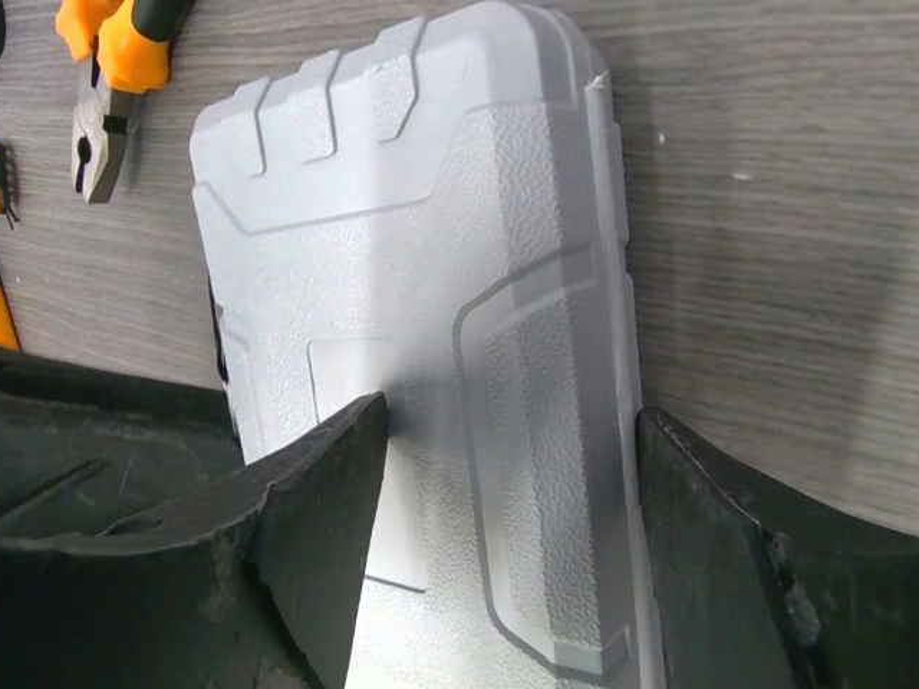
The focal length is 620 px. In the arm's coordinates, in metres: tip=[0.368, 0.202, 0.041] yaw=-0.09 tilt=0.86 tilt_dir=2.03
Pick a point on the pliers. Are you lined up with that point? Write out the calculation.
Pliers: at (119, 32)
Spot straight below the gripper: (510, 416)
Error right in the picture ≈ -0.176 m
Error up in the picture ≈ 0.116 m
Picture right, in the arm's axes = (cos(yaw), sin(yaw)) = (cos(-0.09), sin(-0.09)) = (0.996, -0.090)
Picture up, in the arm's axes = (-sin(yaw), cos(yaw)) = (0.090, 0.996)
Move = error right × picture right + error up × picture up = -0.176 × (0.996, -0.090) + 0.116 × (0.090, 0.996) = (-0.165, 0.131) m
Goal = tip + move = (0.368, 0.202) + (-0.165, 0.131) = (0.203, 0.333) m
Length of the move = √((-0.165)² + 0.131²) = 0.211 m
Lined up (within 0.02 m)? 0.211 ≥ 0.02, so no
